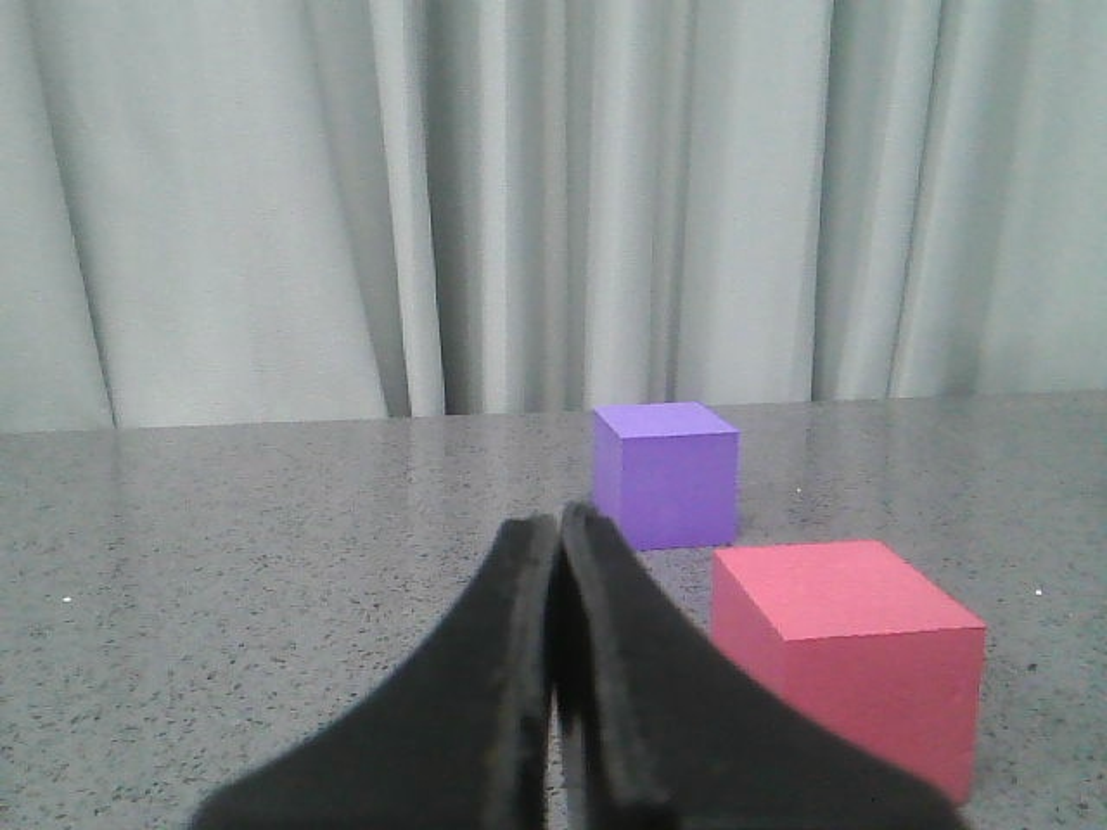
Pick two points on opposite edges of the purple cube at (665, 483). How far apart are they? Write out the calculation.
Real size ≈ 7.9 cm
Edge pixels: (665, 403), (665, 547)
Apparent size = 547 - 403 = 144 px
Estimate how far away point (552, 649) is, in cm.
10.4
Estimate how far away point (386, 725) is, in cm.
6.7
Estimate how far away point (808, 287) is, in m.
0.694
